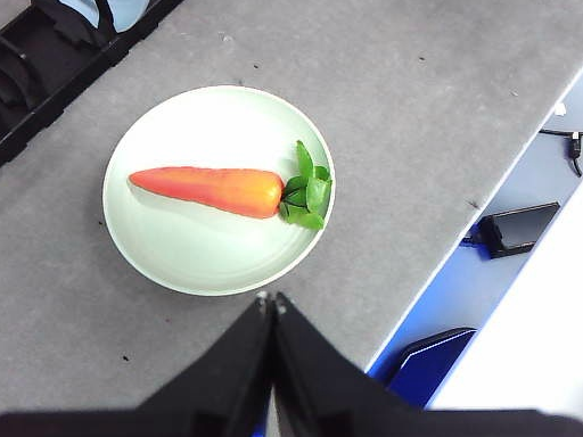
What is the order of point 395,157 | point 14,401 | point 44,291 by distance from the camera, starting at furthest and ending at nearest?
point 395,157 → point 44,291 → point 14,401

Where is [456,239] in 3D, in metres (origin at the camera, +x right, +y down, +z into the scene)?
(0.139, 0.018, 0.446)

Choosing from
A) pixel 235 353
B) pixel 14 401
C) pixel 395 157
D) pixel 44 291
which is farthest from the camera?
pixel 395 157

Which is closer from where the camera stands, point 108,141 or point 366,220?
point 366,220

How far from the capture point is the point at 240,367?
0.092 metres

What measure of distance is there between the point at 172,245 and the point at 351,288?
0.157 m

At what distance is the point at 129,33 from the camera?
1.687 feet

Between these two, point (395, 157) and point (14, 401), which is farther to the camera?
point (395, 157)

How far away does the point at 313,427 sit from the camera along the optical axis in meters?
0.077

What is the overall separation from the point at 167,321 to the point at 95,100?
0.781ft

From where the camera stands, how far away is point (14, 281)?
0.437m

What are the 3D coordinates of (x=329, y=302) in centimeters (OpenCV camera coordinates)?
(3.1, 6.9, 42.7)

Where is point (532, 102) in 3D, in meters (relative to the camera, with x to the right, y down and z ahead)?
(0.227, -0.109, 0.497)

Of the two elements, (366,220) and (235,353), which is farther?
(366,220)

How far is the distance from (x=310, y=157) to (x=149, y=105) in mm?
173

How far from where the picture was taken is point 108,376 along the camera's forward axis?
40.7 cm

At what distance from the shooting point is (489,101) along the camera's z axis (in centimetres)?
49.8

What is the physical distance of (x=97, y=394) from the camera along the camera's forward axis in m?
0.403

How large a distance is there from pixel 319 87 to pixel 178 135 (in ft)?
0.480

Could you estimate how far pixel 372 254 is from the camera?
1.450 ft

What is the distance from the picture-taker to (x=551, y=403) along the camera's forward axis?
1.261 feet

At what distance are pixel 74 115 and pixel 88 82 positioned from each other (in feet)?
0.123

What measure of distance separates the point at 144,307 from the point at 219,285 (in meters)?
0.067
